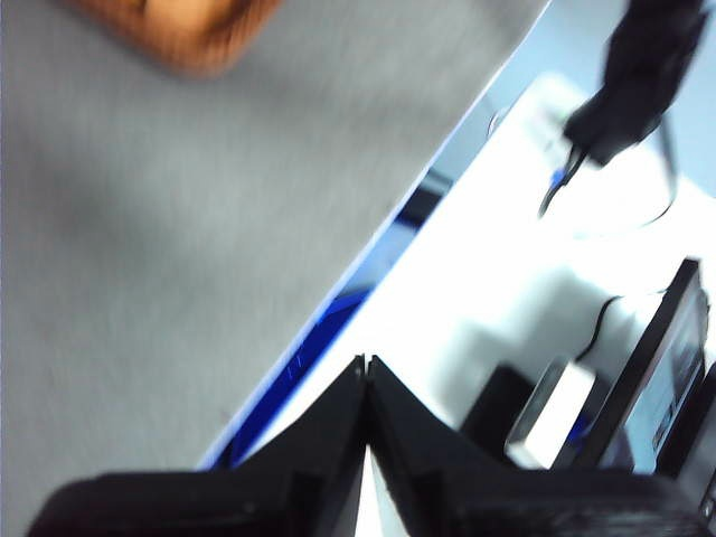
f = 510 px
distance camera the spot at (380, 313)
Options: 133 mm | 425 mm | 238 mm
Answer: 425 mm
distance camera the spot at (658, 38)
Options: 195 mm | 407 mm
Answer: 407 mm
distance camera the spot at (611, 425)
Options: 309 mm | 167 mm
Answer: 309 mm
distance camera the spot at (652, 216)
Options: 525 mm | 2365 mm | 1115 mm | 5017 mm
Answer: 525 mm
distance camera the spot at (671, 448)
Options: 389 mm | 263 mm | 575 mm
Answer: 389 mm
distance camera the spot at (77, 84)
Options: 404 mm | 599 mm
Answer: 404 mm
Estimate depth: the spot at (622, 90).
Options: 287 mm | 451 mm | 710 mm
Answer: 451 mm
Quick check: how far is the spot at (671, 448) from the spot at (77, 84)?
Options: 779 mm | 541 mm
Answer: 541 mm
